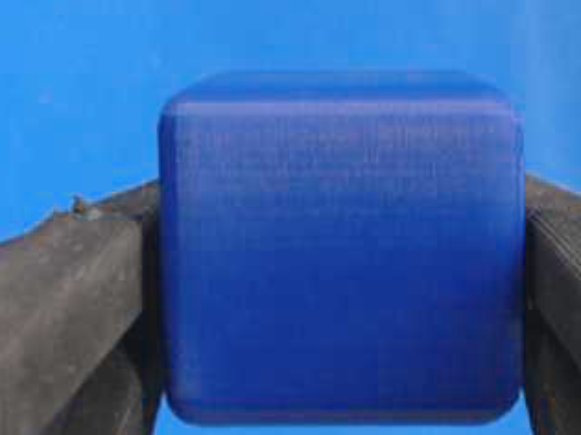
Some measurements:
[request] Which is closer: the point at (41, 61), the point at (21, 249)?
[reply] the point at (21, 249)
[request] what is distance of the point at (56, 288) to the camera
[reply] 113 mm
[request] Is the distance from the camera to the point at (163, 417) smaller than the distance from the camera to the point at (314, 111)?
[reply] nope
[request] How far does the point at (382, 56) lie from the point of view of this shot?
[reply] 346 mm
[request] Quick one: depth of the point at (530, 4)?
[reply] 346 mm
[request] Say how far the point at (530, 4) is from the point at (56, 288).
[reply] 261 mm
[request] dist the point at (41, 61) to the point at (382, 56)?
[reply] 101 mm
